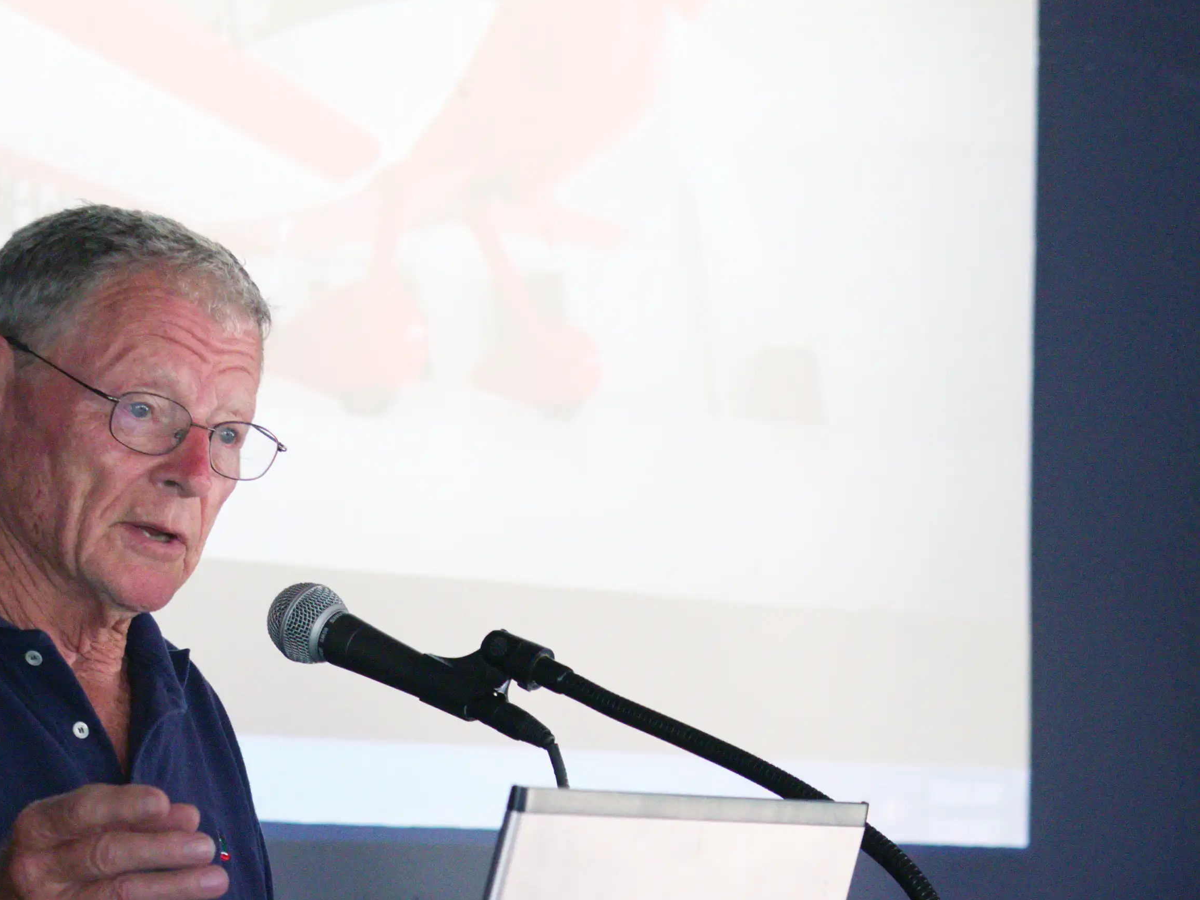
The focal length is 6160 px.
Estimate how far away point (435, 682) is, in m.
2.930
